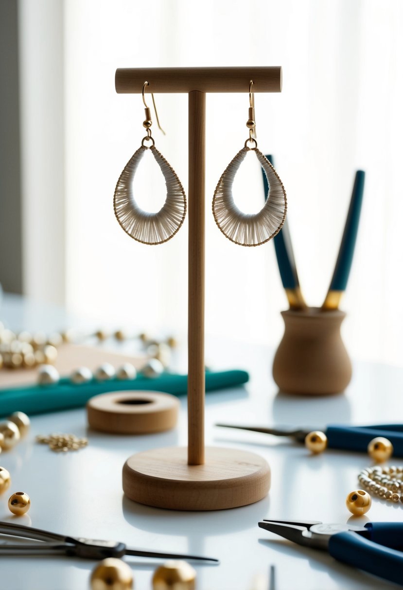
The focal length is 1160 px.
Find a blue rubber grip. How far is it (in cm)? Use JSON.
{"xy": [283, 246], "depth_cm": 61.5}
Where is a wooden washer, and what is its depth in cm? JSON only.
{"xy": [133, 412], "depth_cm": 53.9}
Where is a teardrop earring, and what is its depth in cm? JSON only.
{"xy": [232, 212], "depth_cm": 44.0}
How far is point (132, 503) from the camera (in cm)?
44.4
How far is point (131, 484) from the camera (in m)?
0.445
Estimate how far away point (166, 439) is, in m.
0.534
